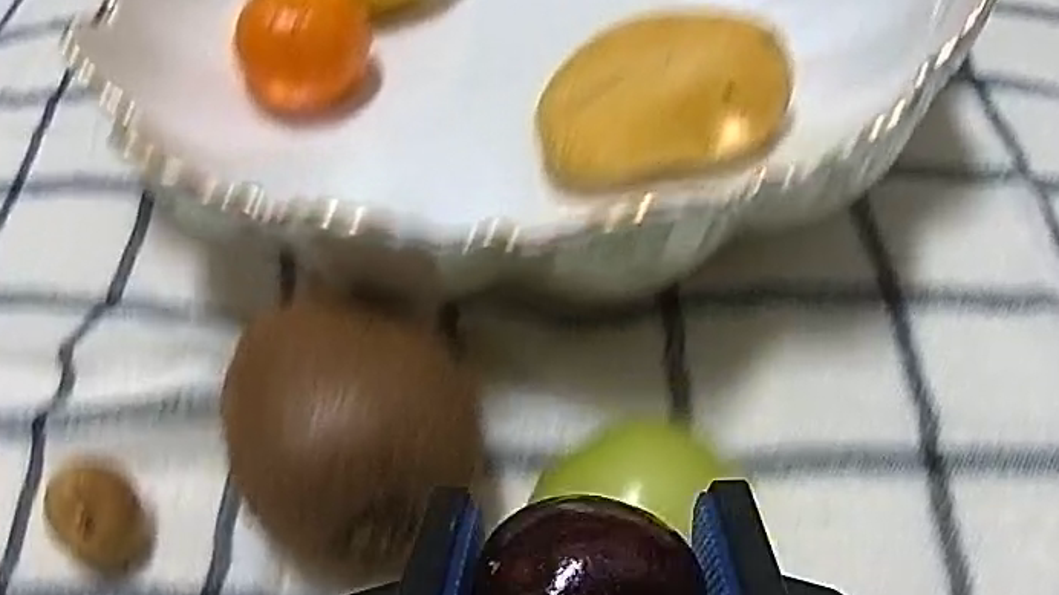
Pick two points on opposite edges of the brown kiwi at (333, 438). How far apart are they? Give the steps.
Real size ≈ 5.5 cm
Endpoints: (244, 500), (458, 352)
Size in pixels = sqrt((458 - 244)^2 + (500 - 352)^2) = 260 px
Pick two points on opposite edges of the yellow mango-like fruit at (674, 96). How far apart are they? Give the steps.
Real size ≈ 7.4 cm
Endpoints: (536, 120), (792, 76)
Size in pixels = sqrt((792 - 536)^2 + (120 - 76)^2) = 260 px
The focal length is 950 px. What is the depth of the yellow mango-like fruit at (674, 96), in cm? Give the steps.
Depth = focal length * real size / size in pixels = 950 * 7.4 / 260 = 27.0 cm
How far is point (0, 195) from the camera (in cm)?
29.7
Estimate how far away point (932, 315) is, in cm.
24.7
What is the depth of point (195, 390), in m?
0.231
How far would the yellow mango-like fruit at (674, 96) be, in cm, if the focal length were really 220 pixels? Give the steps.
Depth = focal length * real size / size in pixels = 220 * 7.4 / 260 = 6.3 cm
